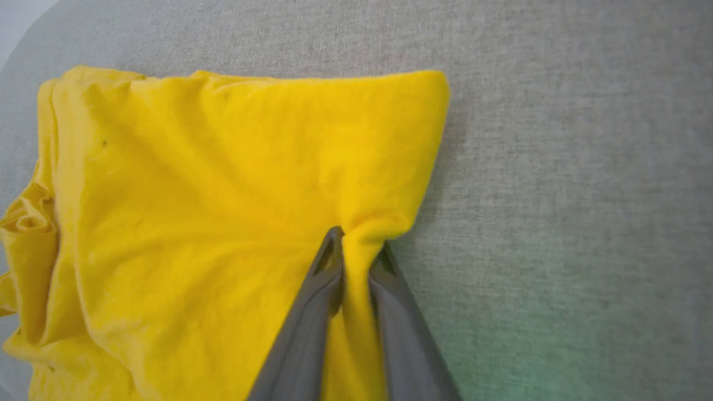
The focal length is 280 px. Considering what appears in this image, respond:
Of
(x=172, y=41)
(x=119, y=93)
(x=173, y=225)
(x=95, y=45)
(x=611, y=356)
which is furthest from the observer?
(x=95, y=45)

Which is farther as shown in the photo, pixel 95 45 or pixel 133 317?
pixel 95 45

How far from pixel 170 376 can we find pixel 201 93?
105 millimetres

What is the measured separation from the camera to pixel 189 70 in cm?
15.3

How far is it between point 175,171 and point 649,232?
0.163m

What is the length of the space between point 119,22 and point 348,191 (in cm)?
26.0

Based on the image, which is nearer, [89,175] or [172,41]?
[89,175]

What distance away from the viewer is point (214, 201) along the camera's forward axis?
108 millimetres

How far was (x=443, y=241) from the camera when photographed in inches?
3.62

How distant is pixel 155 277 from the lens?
0.309ft

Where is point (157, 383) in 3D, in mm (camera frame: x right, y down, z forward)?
(-65, 61, 88)

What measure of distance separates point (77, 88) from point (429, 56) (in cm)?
16.5

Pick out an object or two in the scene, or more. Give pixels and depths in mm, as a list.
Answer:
- yellow T-shirt [222, 184]: 107 mm

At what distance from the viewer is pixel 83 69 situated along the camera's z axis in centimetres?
14.9

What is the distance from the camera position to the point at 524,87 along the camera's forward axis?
0.307ft

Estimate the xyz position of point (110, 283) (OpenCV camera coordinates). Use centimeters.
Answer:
(-8.8, 3.0, 9.6)

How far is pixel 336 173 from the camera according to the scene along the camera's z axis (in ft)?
0.305

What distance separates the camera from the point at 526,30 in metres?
0.098
